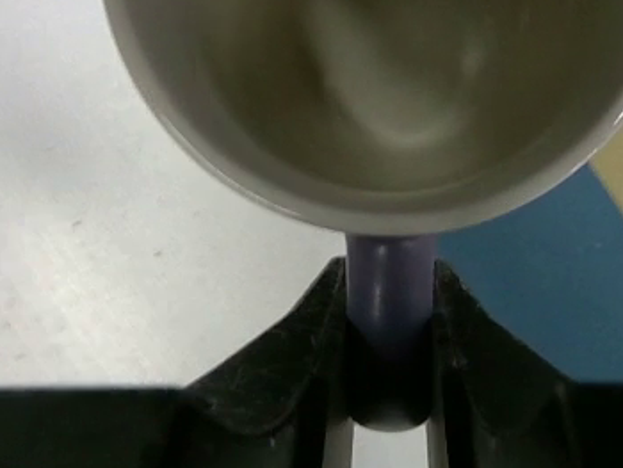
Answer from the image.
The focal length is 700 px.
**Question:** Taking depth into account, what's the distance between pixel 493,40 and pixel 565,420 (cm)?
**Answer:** 12 cm.

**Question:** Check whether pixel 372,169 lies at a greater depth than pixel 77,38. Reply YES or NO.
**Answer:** NO.

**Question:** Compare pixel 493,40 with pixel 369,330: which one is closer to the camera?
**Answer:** Pixel 369,330.

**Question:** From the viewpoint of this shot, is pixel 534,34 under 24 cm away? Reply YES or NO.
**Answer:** YES.

